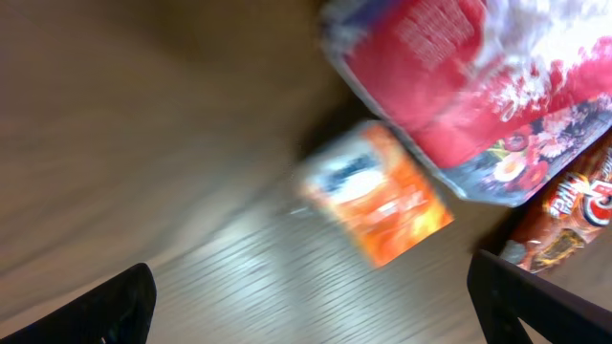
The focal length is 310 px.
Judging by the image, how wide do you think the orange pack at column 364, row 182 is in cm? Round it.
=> 5 cm
